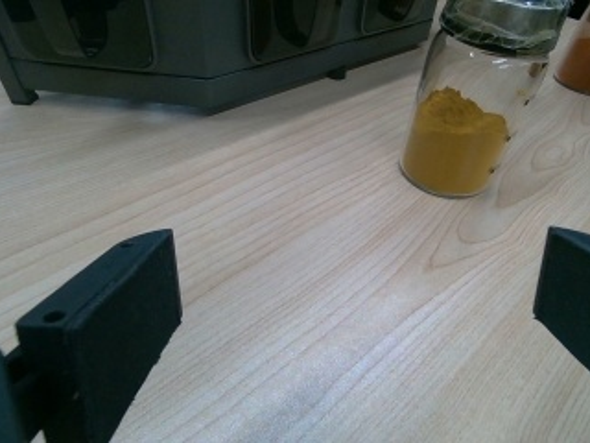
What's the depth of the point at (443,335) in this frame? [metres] Roughly 0.162 metres.
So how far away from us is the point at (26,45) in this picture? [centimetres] Looks like 24.5 centimetres.
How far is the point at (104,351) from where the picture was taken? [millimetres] Depth: 69 millimetres.
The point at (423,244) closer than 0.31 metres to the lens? yes
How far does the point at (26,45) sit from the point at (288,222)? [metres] roughly 0.192 metres
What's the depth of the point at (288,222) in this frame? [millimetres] About 207 millimetres from the camera.
